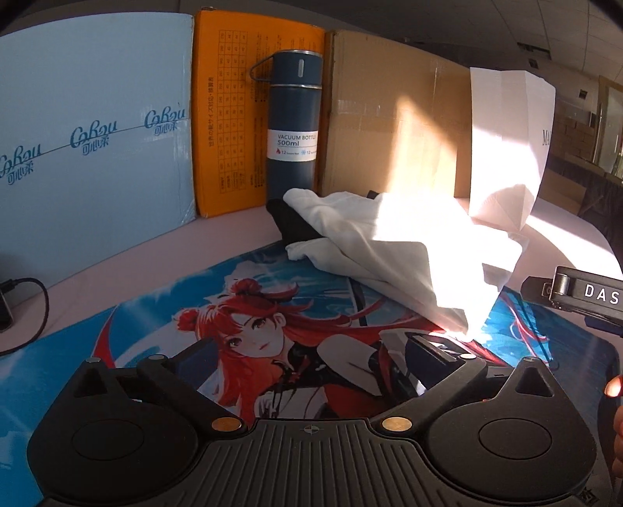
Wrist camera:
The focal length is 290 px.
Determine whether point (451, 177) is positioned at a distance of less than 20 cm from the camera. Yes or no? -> no
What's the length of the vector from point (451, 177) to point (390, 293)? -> 41.1 cm
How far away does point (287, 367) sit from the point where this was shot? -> 17.6 cm
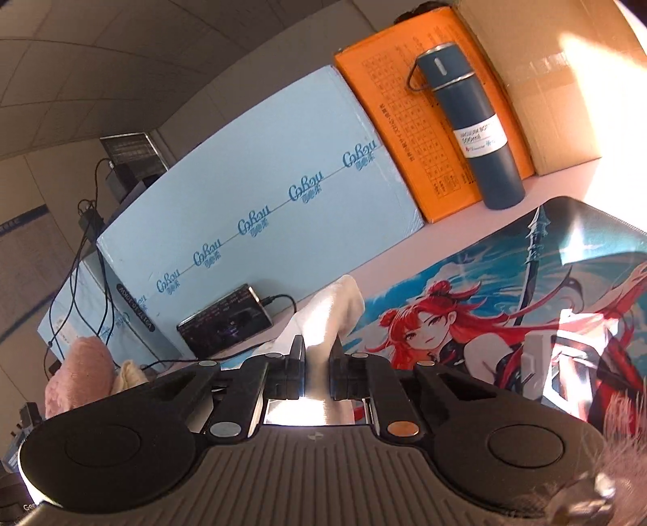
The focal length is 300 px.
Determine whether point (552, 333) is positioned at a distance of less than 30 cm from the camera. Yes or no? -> yes
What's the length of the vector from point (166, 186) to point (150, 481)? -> 42.9 cm
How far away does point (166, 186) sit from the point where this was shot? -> 39.2 cm
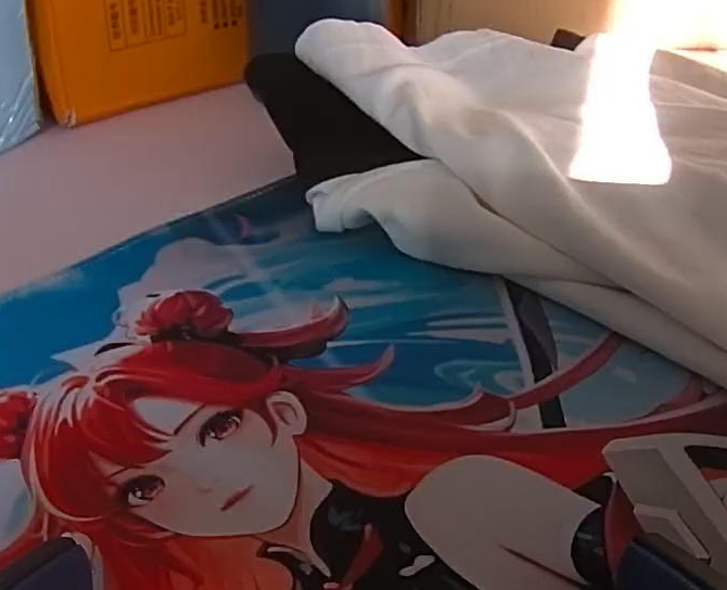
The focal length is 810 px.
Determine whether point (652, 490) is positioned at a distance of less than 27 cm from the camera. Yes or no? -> yes
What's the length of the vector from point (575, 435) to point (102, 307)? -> 13.5 cm
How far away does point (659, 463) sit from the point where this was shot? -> 17.4 cm
